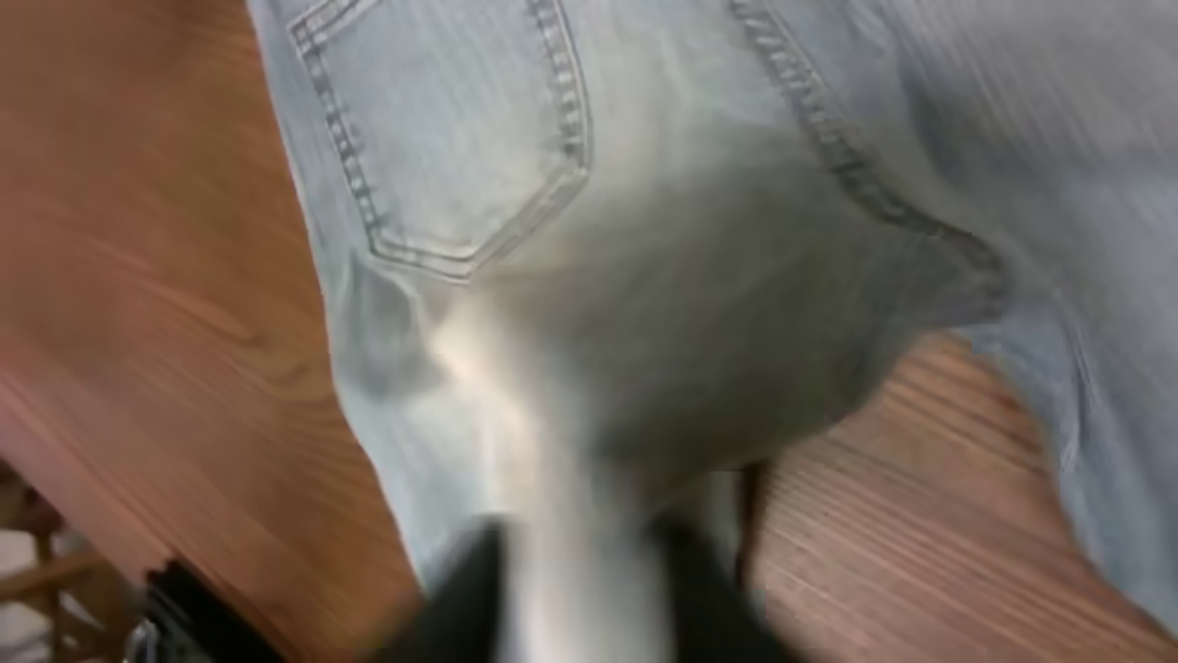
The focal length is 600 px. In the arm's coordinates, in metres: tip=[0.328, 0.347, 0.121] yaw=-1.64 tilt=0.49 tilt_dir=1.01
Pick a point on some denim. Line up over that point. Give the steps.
Denim: at (659, 201)
Where the gripper would land: (740, 367)
Offset right in the picture ≈ -0.032 m
Offset up in the picture ≈ 0.055 m
Picture right, in the arm's axes = (cos(yaw), sin(yaw)) = (cos(-1.64), sin(-1.64)) = (-0.069, -0.998)
Picture up, in the arm's axes = (-sin(yaw), cos(yaw)) = (0.998, -0.069)
Move = offset right × picture right + offset up × picture up = -0.032 × (-0.069, -0.998) + 0.055 × (0.998, -0.069) = (0.057, 0.028) m
Target = tip + move = (0.328, 0.347) + (0.057, 0.028) = (0.385, 0.375) m
Length of the move = √(0.057² + 0.028²) = 0.064 m
Already lined up (within 0.02 m)? 0.064 ≥ 0.02, so no
